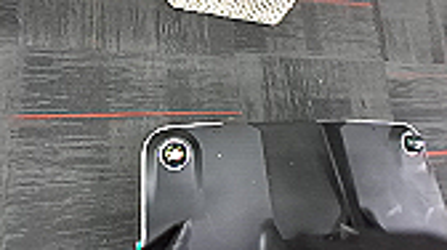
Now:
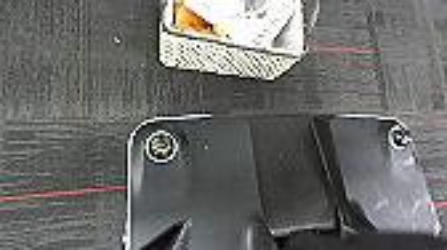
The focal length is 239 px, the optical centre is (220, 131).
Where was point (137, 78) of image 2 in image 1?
[146, 16]
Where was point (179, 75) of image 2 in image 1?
[186, 17]
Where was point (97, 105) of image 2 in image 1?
[110, 39]
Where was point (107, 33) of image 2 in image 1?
out of view
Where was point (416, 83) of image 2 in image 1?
[416, 38]
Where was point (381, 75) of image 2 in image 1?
[381, 28]
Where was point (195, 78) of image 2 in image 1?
[201, 20]
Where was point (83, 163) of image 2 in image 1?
[97, 90]
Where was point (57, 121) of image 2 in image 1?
[73, 50]
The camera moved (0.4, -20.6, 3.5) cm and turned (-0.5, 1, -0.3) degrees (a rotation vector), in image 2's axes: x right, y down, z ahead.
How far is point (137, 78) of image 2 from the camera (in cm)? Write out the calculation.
Match in image 1: (146, 16)
Lens distortion: small
With the camera's turn undone = (146, 16) rotated by (0.5, -1, 0.3) degrees = (142, 12)
Disparity in y = 12 - 78 = -66 px
Pixels from centre = 12 - 131 = -119 px
Depth = (focal length × move down - pixels from centre × move ahead) / disparity = (239 × (-20.6) - (-119) × 3.5) / (-66) = (-4923.4 - (-416.5)) / (-66) = -4506.9 / (-66) = 68.3 cm
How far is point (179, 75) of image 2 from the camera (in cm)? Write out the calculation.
Match in image 1: (186, 17)
Lens distortion: small
With the camera's turn undone = (186, 17) rotated by (0.5, -1, 0.3) degrees = (182, 14)
Disparity in y = 14 - 75 = -61 px
Pixels from centre = 14 - 131 = -117 px
Depth = (focal length × move down - pixels from centre × move ahead) / disparity = (239 × (-20.6) - (-117) × 3.5) / (-61) = (-4923.4 - (-409.5)) / (-61) = -4513.9 / (-61) = 74.0 cm
